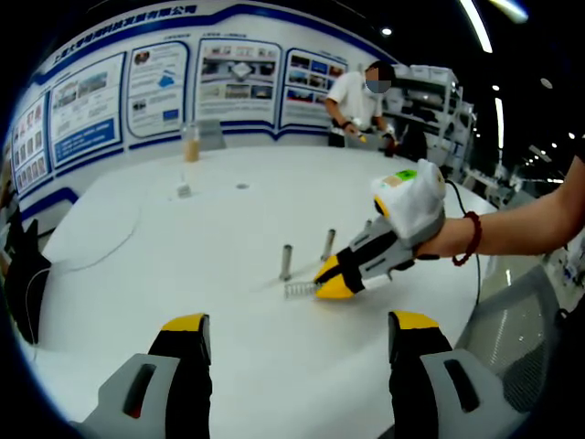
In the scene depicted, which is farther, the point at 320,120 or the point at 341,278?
the point at 320,120

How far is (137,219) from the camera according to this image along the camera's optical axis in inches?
13.70

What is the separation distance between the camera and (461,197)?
83.8cm

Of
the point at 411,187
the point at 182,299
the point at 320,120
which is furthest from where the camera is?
the point at 320,120

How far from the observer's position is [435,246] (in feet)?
0.575

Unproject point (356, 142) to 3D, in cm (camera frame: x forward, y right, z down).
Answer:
(145.1, 49.1, -67.8)

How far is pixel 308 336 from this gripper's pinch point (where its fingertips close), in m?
0.113

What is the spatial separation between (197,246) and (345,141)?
4.659ft

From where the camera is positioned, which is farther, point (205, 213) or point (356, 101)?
point (356, 101)

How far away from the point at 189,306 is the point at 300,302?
14.8 cm

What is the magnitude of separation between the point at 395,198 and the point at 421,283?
21.6cm

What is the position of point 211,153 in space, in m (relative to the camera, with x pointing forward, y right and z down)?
(0.887, -0.439, -0.367)

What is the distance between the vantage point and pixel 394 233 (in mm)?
214

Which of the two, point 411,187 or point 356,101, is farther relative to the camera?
point 356,101

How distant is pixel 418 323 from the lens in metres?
0.079

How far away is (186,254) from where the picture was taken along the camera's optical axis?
0.939 ft

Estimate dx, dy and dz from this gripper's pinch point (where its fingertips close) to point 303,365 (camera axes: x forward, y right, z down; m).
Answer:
(0.053, 0.004, 0.093)

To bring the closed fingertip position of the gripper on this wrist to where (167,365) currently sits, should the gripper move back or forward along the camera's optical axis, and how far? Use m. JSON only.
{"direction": "back", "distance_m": 0.066}

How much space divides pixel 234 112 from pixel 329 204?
190.9 centimetres

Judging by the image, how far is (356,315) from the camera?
0.228 m

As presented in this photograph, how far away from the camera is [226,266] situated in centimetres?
28.0

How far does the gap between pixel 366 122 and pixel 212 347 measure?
5.955ft

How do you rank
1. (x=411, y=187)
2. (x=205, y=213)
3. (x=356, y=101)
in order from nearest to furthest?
(x=411, y=187) → (x=205, y=213) → (x=356, y=101)

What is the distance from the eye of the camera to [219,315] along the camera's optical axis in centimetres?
20.9

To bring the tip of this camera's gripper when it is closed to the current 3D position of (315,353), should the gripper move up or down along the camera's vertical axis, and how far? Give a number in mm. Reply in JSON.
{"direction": "down", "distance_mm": 86}

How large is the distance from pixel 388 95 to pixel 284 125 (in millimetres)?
1583

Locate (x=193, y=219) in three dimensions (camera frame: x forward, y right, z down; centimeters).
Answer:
(37.3, -22.0, -0.9)
